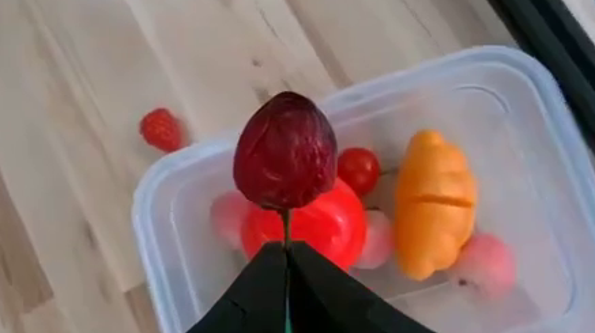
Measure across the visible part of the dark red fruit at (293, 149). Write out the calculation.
Real span: about 2.7 cm
Endpoints: (253, 204), (321, 112)
Apparent span = sqrt((321 - 253)^2 + (204 - 112)^2) = 114 px
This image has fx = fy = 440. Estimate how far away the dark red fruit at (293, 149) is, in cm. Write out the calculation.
Distance = focal length * real span / apparent span = 440 * 2.7 / 114 = 10.4 cm
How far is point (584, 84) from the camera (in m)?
0.226
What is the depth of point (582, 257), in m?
0.167
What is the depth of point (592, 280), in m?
0.163
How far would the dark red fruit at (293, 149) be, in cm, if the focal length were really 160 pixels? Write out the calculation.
Distance = focal length * real span / apparent span = 160 * 2.7 / 114 = 3.8 cm
